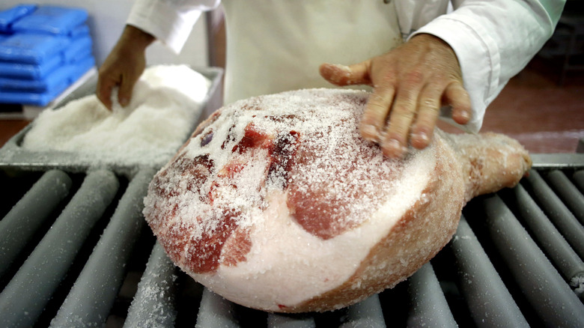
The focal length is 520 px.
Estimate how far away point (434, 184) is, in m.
0.738
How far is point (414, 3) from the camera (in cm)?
101.0
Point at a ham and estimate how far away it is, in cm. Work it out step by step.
Position in the image: (314, 200)
Endpoints: (147, 215), (524, 173)
Apparent size = sqrt((524 - 147)^2 + (215 - 173)^2) = 379 px
True size ≈ 55.0 cm
Depth = focal length * true size / apparent size = 520 * 55.0 / 379 = 75.5 cm
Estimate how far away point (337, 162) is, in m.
0.740
